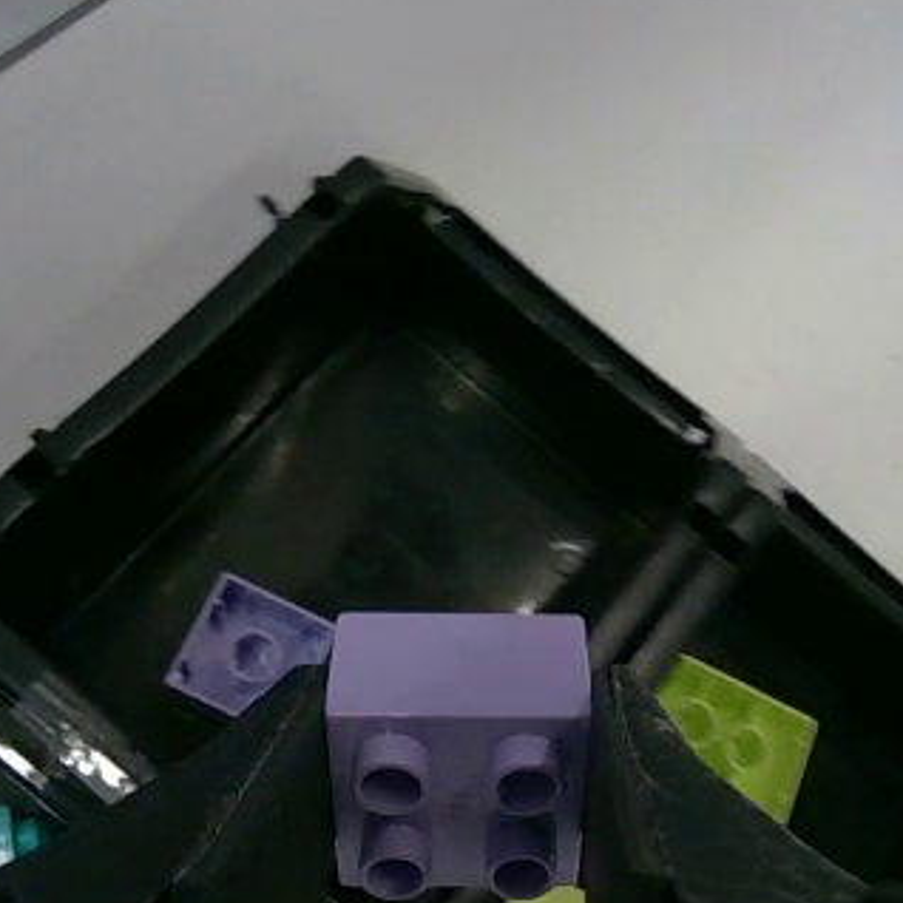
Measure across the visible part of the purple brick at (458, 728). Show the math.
Real size ≈ 3.4 cm
Opposite edges: (458, 614), (458, 884)
Apparent size = 884 − 614 = 270 px
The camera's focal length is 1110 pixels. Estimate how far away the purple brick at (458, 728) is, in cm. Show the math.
Distance from the camera = focal length × real size ÷ apparent size = 1110 × 3.4 ÷ 270 = 14.0 cm
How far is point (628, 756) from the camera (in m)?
0.109
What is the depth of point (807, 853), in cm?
8.7
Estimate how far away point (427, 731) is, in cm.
12.9
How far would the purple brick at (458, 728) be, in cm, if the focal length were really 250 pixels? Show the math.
Distance from the camera = focal length × real size ÷ apparent size = 250 × 3.4 ÷ 270 = 3.1 cm
